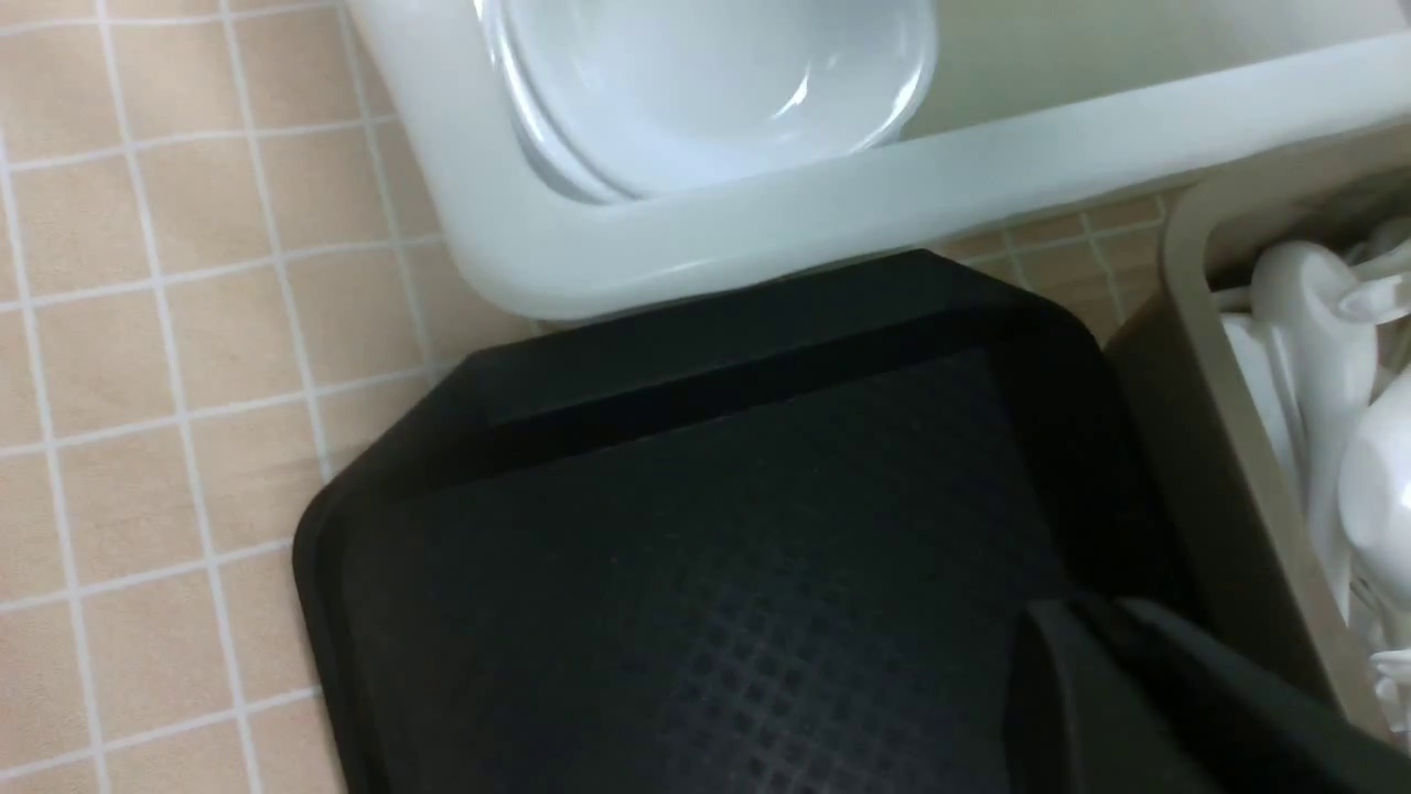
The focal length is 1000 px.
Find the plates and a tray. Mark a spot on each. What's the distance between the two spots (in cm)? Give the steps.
Plates: at (717, 76), depth ≈ 33.6 cm
Tray: at (717, 553), depth ≈ 35.0 cm
Offset in the image plane ≈ 16.2 cm
Depth offset = 35.0 - 33.6 = 1.4 cm
Total distance = √(offset in the image plane² + depth offset²) = √(16.2² + 1.4²) = 16.3 cm
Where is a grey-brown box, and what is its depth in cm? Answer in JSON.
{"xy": [1201, 363], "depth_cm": 30.9}
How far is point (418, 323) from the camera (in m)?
0.347
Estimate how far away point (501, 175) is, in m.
0.216
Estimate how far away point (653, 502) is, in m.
0.350
